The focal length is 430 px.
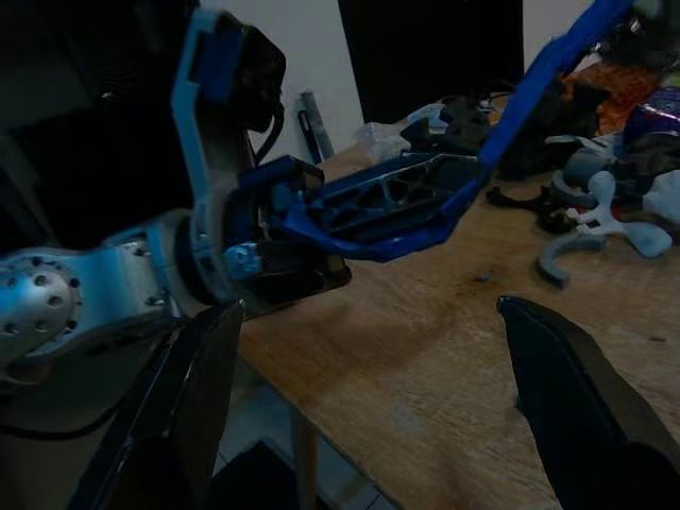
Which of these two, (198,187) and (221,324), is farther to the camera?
(198,187)

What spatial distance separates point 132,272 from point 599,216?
0.322 meters

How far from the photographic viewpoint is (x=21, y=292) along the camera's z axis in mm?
180

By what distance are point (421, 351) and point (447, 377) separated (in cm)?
2.9

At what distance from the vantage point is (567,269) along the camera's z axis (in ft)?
1.030

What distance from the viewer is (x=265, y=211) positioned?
0.592 feet

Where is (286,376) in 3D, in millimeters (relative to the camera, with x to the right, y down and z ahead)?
(-35, 85, 285)

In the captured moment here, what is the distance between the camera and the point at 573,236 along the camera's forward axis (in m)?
0.328

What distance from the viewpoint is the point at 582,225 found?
1.086 feet

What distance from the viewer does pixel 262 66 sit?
0.191 meters

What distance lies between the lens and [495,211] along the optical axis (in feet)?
1.425

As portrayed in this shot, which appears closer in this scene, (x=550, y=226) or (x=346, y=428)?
(x=346, y=428)

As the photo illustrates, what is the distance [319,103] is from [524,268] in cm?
73.2

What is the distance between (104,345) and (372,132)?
0.412m

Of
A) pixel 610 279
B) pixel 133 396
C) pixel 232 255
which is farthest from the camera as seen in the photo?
pixel 610 279

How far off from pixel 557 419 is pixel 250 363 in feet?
0.835

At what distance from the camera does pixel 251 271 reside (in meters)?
0.171

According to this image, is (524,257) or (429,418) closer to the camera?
(429,418)

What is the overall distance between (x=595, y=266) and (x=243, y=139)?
0.260m

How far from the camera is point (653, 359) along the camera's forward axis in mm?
232

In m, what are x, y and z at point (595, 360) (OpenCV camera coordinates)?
(0.045, 0.020, 0.076)

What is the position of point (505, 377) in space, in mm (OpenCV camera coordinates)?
(93, 74, 244)

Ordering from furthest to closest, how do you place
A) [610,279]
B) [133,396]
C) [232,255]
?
[610,279] → [232,255] → [133,396]
